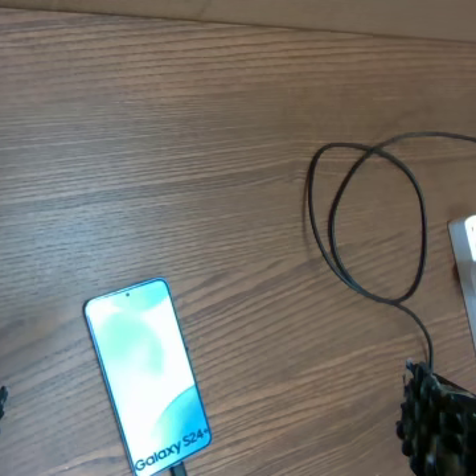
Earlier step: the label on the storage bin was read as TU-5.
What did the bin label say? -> TU-5
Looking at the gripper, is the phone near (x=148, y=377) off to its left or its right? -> left
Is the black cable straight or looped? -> Loosely looped
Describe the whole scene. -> A phone with a lit screen lies on a brown wood-grain surface. A loosely looped black cable runs across the right side, near a partly visible silver-grey object. Dark gripper parts show at the photo's edges.
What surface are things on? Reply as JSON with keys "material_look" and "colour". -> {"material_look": "wood grain", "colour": "brown"}
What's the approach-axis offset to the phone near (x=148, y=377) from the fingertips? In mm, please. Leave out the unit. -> 208
